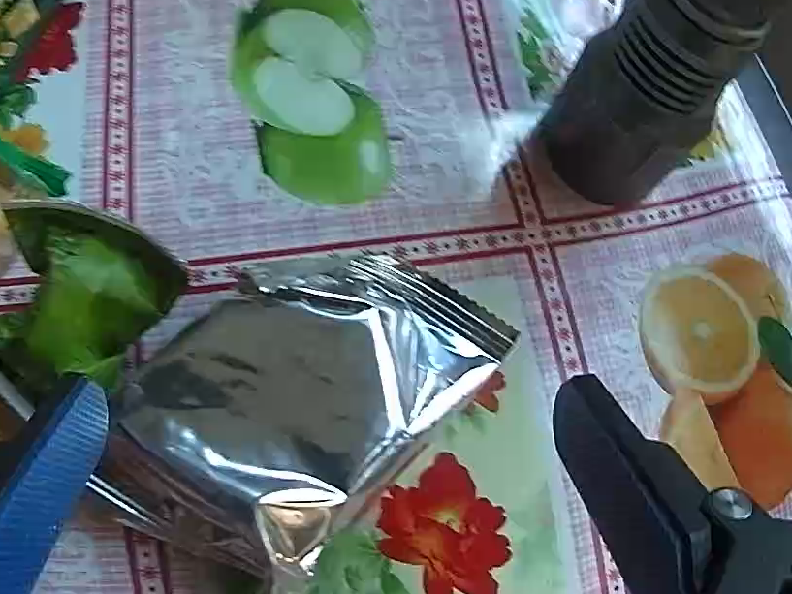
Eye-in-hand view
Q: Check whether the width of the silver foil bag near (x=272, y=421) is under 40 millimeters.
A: no
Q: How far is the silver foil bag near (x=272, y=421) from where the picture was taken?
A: Relative to the camera, the silver foil bag near (x=272, y=421) sits at a depth of 0.122 meters.
